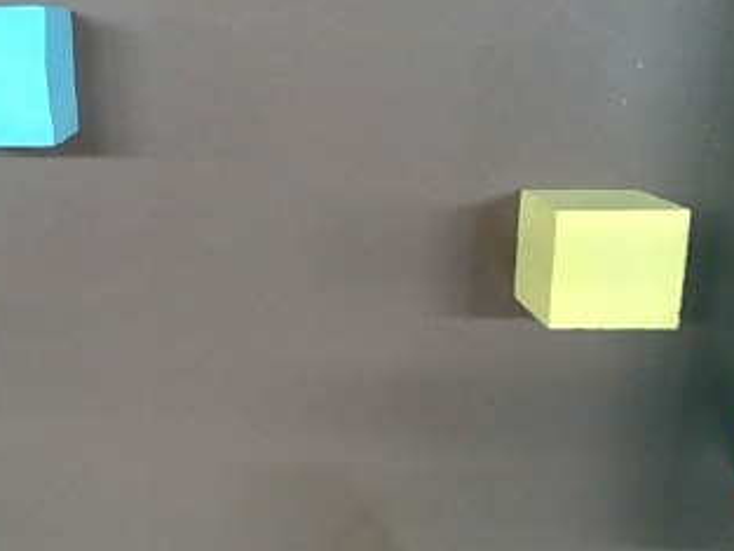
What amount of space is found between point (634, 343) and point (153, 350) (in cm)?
26.7

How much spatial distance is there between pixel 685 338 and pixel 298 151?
24.0 centimetres

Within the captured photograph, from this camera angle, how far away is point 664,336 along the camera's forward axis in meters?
0.530

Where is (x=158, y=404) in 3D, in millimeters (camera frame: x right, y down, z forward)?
(-118, 73, 501)

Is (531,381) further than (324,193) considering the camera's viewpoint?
Yes

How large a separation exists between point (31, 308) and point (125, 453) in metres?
0.100

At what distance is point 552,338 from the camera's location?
0.521 m

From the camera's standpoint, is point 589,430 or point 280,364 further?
point 589,430

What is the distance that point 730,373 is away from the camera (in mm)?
541

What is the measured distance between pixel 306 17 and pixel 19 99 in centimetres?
15.0

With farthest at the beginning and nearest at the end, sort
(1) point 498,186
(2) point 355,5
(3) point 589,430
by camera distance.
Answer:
(3) point 589,430 → (1) point 498,186 → (2) point 355,5

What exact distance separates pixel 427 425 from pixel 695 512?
0.556 ft

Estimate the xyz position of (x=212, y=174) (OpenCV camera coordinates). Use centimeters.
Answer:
(-8.2, -5.3, 47.2)

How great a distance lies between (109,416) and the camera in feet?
1.636

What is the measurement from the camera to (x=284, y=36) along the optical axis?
459mm

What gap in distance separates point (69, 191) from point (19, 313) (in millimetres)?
74

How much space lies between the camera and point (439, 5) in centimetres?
46.6

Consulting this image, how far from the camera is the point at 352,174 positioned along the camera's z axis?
482mm

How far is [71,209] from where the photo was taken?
467mm

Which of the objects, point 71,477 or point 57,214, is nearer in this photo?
point 57,214

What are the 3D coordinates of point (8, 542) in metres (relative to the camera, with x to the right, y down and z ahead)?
(-0.211, 0.158, 0.510)

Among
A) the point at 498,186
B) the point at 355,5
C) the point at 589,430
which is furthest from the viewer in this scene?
the point at 589,430

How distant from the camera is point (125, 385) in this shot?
0.495 metres
